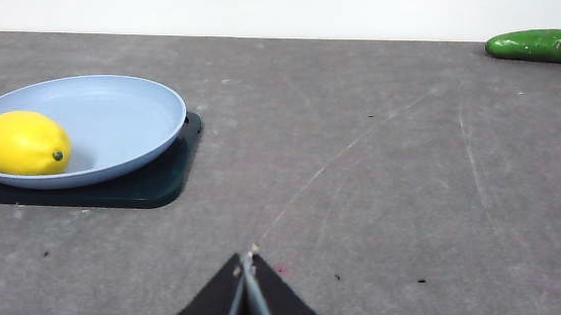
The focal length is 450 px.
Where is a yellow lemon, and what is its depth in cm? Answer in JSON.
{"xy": [26, 143], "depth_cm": 34.1}
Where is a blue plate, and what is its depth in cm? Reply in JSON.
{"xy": [117, 118], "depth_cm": 45.5}
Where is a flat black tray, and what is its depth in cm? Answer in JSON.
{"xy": [158, 190], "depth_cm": 36.4}
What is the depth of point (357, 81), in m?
0.580
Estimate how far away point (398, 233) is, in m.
0.330
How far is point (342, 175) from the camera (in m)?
0.395
